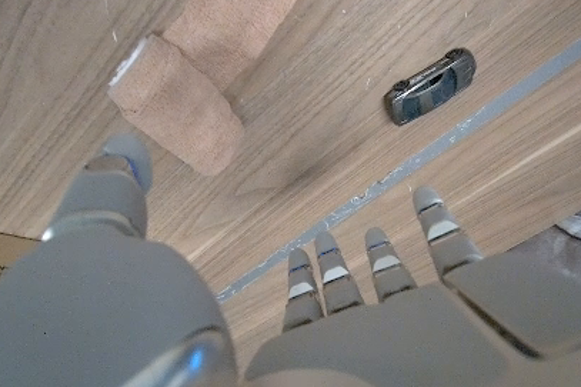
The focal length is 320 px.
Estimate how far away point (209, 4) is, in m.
0.201
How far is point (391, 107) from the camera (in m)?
0.267
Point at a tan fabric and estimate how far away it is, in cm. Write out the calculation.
Pixel: (172, 102)
Edge pixels: (154, 138), (207, 77)
Apparent size = √((207 − 154)² + (138 − 77)²) = 81 px
Physical size ≈ 5.0 cm
Depth = focal length × physical size ÷ apparent size = 320 × 5.0 ÷ 81 = 19.8 cm
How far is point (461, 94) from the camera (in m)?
0.288
